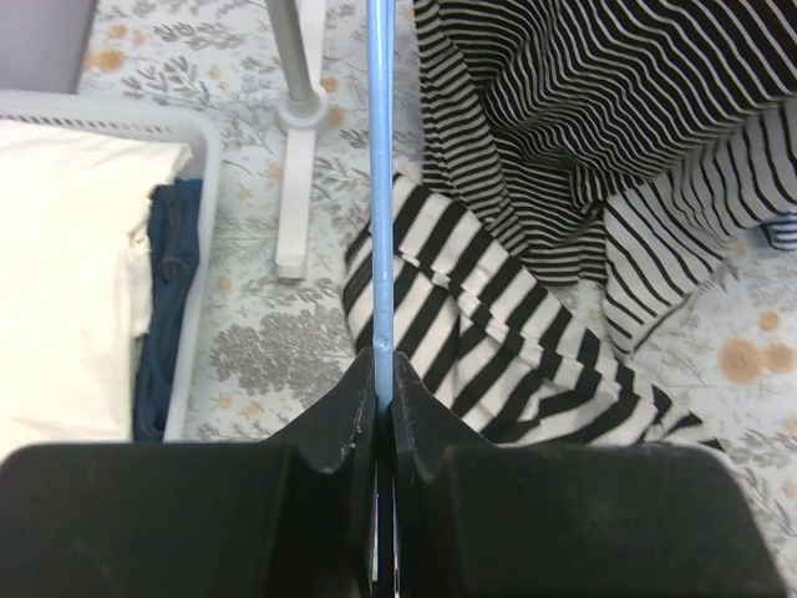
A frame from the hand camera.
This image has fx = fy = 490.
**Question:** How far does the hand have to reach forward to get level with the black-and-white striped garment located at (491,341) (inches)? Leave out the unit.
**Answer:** 7.5

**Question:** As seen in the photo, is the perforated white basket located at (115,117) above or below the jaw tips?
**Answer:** above

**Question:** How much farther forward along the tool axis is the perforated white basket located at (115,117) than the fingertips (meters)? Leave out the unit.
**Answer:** 0.317

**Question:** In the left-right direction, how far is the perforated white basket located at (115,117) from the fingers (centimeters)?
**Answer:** 24.3 to the left

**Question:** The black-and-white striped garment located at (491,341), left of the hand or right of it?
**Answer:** right

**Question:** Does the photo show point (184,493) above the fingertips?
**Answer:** no

